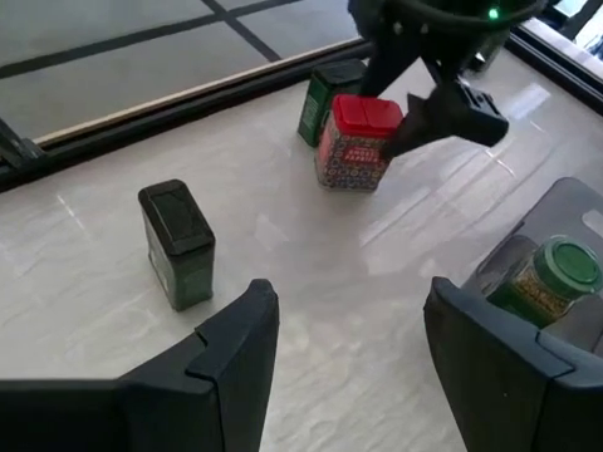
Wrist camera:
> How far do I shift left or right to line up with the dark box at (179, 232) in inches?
left: 3.6
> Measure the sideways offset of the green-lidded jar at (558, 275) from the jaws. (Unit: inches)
right: 5.9
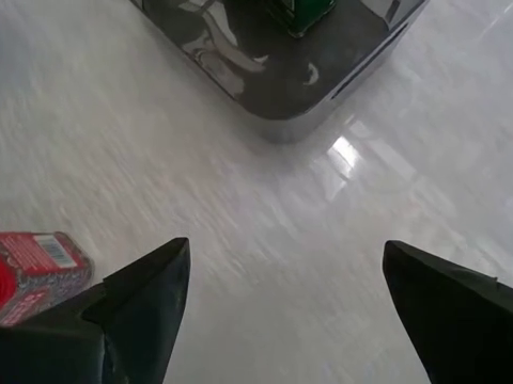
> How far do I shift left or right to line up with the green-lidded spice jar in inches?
right: 0.6
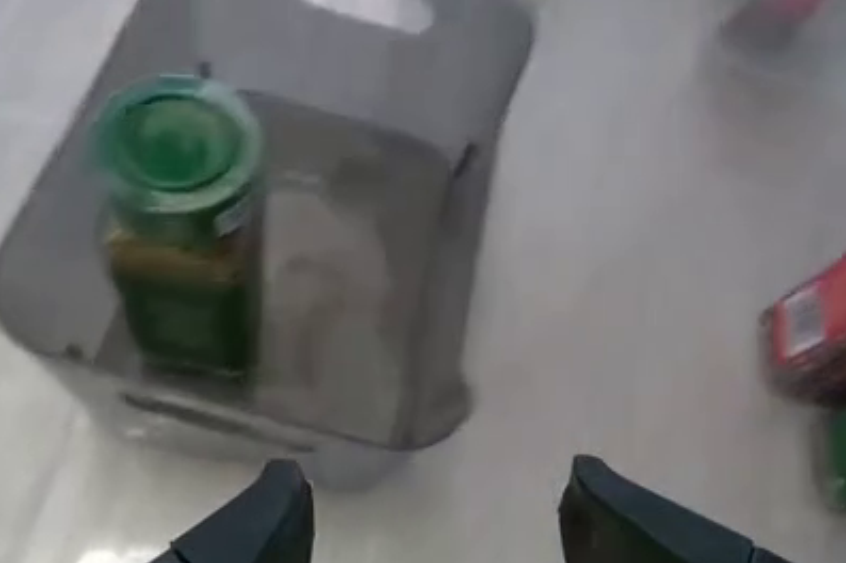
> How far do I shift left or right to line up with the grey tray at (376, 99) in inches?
left: 0.3
